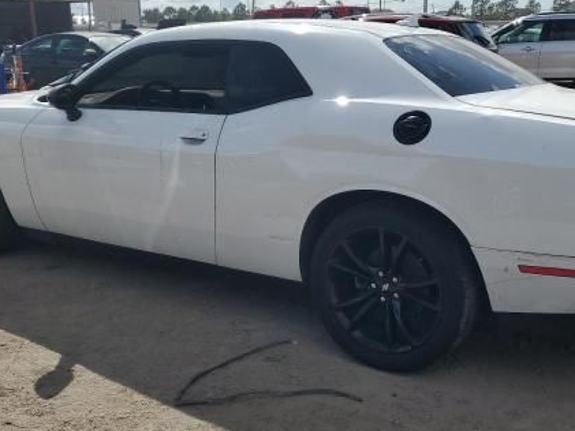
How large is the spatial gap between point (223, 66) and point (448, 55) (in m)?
1.19

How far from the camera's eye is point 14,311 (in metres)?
4.20

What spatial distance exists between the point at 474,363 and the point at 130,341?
1769 mm

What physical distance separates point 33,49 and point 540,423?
13992mm

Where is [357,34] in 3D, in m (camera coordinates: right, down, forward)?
(0.35, -0.91, 3.56)

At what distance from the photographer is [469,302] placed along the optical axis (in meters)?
3.04

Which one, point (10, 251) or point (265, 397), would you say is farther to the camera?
point (10, 251)

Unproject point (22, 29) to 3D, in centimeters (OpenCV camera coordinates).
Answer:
(-1367, -963, 3721)

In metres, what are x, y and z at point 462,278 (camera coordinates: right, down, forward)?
(0.75, 0.27, 3.02)

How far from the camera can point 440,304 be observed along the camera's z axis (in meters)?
3.10

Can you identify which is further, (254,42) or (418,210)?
(254,42)

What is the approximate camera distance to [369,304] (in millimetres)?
3356

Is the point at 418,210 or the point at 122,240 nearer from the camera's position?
the point at 418,210

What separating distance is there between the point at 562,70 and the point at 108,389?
39.7 feet

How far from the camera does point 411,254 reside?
318 centimetres

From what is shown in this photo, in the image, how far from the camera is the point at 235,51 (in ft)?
12.5

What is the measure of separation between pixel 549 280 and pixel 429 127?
2.64ft

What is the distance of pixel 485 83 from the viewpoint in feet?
11.4

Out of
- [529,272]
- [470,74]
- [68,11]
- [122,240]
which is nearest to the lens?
[529,272]

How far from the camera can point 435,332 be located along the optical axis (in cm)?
314

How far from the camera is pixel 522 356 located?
11.4 ft

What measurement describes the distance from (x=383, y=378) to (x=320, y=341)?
51 centimetres

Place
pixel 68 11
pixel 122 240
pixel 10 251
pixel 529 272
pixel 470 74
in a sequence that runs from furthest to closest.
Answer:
pixel 68 11 → pixel 10 251 → pixel 122 240 → pixel 470 74 → pixel 529 272
